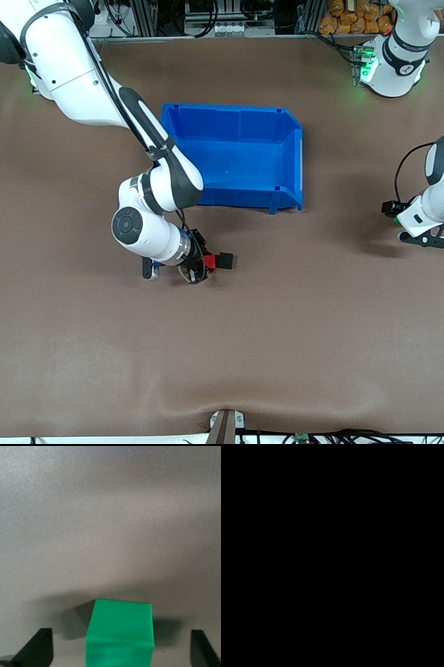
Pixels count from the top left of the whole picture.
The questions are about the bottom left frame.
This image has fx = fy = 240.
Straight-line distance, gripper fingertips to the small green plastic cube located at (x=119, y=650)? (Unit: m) I estimate 0.049 m.
